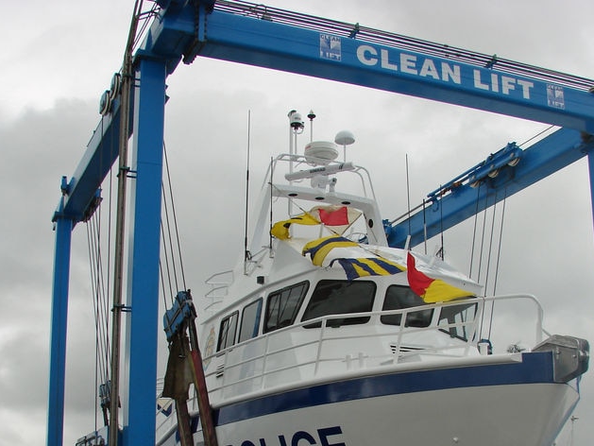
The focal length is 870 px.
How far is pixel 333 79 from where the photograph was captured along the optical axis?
1269cm

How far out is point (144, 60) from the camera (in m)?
12.1

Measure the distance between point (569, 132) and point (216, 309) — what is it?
6599mm

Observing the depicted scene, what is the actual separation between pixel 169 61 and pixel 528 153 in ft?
22.2

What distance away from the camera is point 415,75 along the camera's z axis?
41.5ft

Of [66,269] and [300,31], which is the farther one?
[66,269]

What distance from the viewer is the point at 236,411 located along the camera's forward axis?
10568 millimetres

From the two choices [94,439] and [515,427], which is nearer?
[515,427]

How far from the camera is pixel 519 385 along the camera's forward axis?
874 cm

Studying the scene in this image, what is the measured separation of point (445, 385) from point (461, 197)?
27.8ft

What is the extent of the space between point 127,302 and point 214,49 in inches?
142

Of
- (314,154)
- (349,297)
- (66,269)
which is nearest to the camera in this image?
(349,297)

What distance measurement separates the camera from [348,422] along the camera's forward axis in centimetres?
931

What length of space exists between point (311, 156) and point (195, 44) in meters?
3.45

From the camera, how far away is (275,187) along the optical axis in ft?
45.9

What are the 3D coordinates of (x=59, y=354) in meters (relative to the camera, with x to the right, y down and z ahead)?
(-4.74, 2.63, 17.48)

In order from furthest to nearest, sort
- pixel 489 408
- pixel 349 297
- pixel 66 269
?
1. pixel 66 269
2. pixel 349 297
3. pixel 489 408

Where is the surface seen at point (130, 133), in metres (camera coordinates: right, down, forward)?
(-2.53, -1.36, 13.30)

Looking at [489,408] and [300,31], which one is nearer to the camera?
[489,408]

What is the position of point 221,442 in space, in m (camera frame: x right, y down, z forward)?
(-0.94, 2.73, 10.82)

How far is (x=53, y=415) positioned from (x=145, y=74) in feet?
26.6

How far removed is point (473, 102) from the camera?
13.2 meters

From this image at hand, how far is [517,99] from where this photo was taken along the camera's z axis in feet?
43.2
